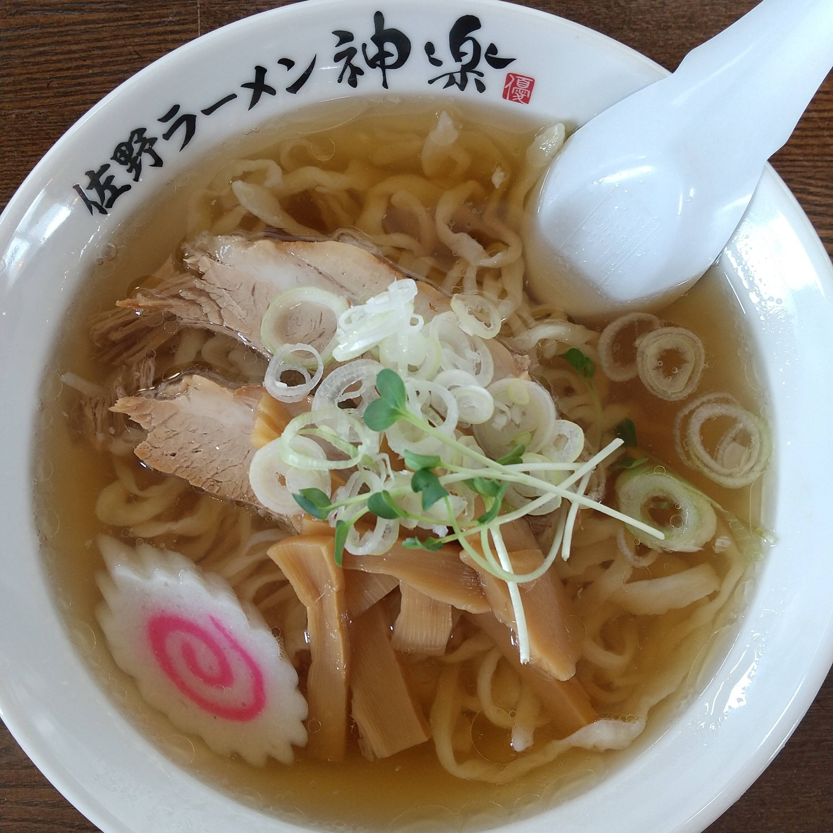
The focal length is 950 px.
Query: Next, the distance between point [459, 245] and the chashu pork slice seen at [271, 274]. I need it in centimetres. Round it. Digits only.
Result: 5
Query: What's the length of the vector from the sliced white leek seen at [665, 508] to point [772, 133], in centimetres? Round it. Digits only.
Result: 8
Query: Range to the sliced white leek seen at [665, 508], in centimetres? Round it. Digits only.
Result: 22
